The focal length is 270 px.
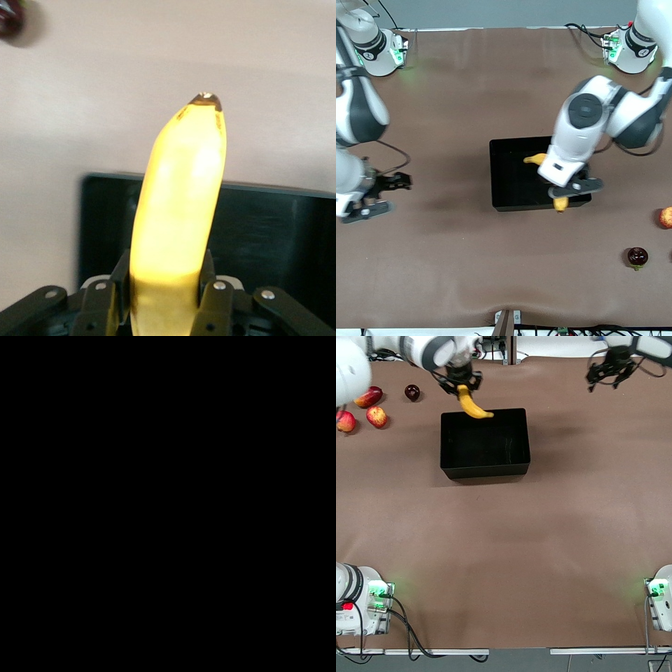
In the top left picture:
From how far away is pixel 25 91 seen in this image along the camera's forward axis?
375mm

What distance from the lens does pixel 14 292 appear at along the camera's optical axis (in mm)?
401

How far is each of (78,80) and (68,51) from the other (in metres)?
0.038

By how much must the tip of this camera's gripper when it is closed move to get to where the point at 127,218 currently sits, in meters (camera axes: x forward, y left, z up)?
(0.215, 0.054, -0.006)

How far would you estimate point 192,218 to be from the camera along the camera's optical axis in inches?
4.80

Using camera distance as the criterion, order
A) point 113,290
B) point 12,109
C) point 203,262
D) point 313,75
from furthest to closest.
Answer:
point 12,109 → point 313,75 → point 203,262 → point 113,290

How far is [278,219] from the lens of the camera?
364 mm

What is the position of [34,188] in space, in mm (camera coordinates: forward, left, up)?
(386, 185, -29)

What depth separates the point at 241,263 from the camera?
373mm

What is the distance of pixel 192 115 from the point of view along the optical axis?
4.88 inches

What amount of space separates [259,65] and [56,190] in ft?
1.059

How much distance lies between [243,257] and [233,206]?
74 millimetres

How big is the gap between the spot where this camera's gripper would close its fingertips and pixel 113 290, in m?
0.055

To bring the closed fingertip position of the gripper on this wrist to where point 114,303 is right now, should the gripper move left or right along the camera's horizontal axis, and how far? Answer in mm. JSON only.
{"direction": "left", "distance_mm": 20}

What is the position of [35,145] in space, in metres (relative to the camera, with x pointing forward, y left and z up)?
(0.381, 0.181, 0.030)

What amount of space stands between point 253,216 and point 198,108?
0.914ft

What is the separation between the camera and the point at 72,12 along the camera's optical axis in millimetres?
362

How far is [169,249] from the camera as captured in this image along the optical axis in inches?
4.88

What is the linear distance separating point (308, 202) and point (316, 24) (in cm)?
23.5

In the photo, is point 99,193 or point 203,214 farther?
point 99,193

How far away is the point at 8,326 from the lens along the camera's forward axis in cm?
9.3

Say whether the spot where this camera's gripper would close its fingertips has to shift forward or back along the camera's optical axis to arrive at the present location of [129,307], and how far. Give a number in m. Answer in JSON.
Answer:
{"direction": "back", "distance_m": 0.028}

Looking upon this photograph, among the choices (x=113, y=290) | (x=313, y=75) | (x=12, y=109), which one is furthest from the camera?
(x=12, y=109)

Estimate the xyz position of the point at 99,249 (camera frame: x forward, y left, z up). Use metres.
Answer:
(0.385, 0.096, -0.115)

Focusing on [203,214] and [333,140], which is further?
[333,140]

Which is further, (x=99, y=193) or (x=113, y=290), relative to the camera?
(x=99, y=193)

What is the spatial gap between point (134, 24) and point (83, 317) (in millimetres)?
358
